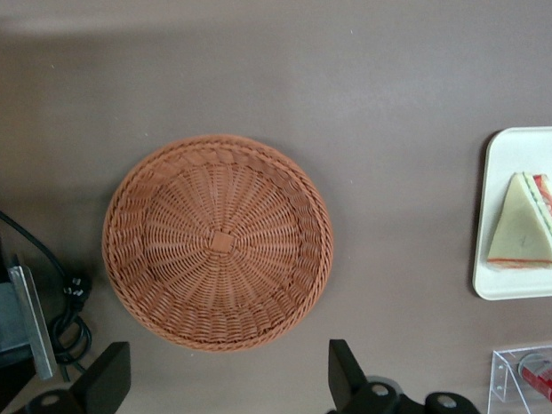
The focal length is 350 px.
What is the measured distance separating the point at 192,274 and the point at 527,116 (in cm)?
53.3

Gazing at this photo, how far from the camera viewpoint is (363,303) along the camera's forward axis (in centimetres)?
53.1

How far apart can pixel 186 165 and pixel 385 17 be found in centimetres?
32.8

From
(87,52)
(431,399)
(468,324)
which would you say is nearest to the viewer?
(431,399)

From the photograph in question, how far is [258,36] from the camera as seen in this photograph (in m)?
0.45

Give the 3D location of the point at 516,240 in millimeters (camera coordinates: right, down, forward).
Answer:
(348, 48, 493)

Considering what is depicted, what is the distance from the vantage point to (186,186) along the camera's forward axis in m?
0.46

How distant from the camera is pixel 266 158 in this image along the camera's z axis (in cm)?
42.7

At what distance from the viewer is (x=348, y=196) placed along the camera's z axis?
49.8 cm

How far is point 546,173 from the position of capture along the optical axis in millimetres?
512

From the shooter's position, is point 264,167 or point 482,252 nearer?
point 264,167

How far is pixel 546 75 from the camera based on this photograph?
48.5 centimetres

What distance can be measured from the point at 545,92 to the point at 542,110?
2.4 cm

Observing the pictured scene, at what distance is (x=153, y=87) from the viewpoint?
452 mm

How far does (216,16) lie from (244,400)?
1.855 ft

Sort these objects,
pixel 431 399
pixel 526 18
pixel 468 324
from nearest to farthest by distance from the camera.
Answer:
1. pixel 431 399
2. pixel 526 18
3. pixel 468 324

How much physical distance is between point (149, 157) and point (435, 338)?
1.677ft

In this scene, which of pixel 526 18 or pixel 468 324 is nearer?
pixel 526 18

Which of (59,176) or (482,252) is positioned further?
(482,252)

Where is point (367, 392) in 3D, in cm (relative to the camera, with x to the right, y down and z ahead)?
(2.9, 6.0, 10.9)

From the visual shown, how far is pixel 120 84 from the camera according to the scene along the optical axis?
44.9cm

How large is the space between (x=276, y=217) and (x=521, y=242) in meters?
0.35

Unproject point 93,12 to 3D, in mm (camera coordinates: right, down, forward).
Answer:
(-227, -242, 432)
